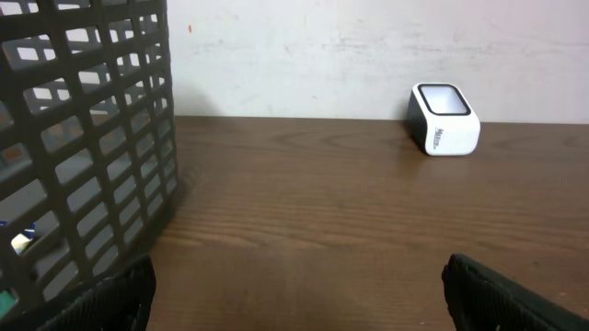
Can you estimate how far the spot at pixel [339, 203] is from the spot at pixel [420, 77]? Answer in centimeters. -> 34.0 centimeters
Can you estimate how far the spot at pixel [275, 26] is from the spot at pixel [211, 313]? Answer in centimeters. -> 46.3 centimeters
Can you estimate how far the spot at pixel [427, 283] is from the spot at pixel [26, 281]? Answer in centimeters. -> 29.7 centimeters
Seen from the camera, which is farther off, the spot at pixel [26, 281] or the spot at pixel [420, 77]? -> the spot at pixel [420, 77]
What's the camera's distance to the spot at pixel [275, 26]? Answer in centimeters. -> 52.4 centimeters
For this photo, is the spot at pixel [427, 283] or the spot at pixel [557, 39] closer to the camera? -> the spot at pixel [427, 283]
Please tell me the depth of the spot at pixel [339, 203] as seen from the camera. Answer in centimeters. -> 37.8 centimeters
